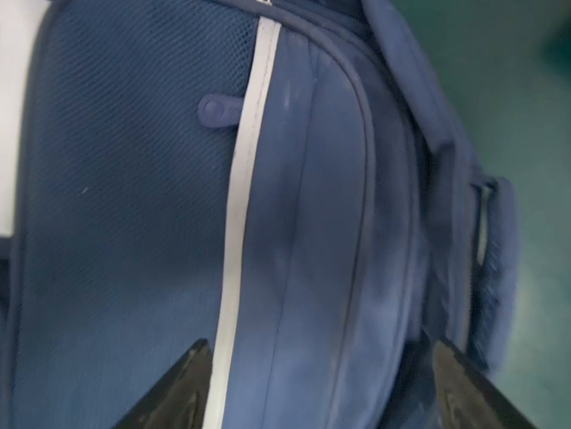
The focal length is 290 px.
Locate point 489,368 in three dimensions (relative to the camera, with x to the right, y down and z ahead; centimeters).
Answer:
(9.9, 7.0, 13.3)

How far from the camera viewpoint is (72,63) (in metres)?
0.135

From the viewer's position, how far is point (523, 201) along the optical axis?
0.179m

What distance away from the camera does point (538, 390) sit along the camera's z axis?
0.195m

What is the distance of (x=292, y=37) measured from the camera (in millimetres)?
124

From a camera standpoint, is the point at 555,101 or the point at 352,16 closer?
the point at 352,16

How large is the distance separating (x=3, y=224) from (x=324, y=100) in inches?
6.39

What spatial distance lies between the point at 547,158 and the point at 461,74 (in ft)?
0.258

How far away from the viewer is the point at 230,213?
13.9 centimetres

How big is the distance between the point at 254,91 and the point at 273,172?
34 mm

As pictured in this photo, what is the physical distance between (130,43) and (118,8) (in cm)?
1.5

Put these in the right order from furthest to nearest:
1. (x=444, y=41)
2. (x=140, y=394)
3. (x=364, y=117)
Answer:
1. (x=444, y=41)
2. (x=140, y=394)
3. (x=364, y=117)

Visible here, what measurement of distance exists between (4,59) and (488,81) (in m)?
0.267

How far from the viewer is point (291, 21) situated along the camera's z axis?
124mm

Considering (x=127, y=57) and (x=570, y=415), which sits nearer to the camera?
(x=127, y=57)

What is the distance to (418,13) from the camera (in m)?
0.179

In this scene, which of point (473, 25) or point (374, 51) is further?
point (473, 25)

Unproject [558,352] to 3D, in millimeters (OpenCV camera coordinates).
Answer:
(194, 92, 188)

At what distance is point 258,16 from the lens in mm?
127

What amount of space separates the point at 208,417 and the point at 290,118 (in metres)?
0.139

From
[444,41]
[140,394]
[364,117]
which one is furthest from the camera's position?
[444,41]

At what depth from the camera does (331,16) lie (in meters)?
0.138

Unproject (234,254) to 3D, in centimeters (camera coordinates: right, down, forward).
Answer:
(-2.3, 1.7, 14.3)
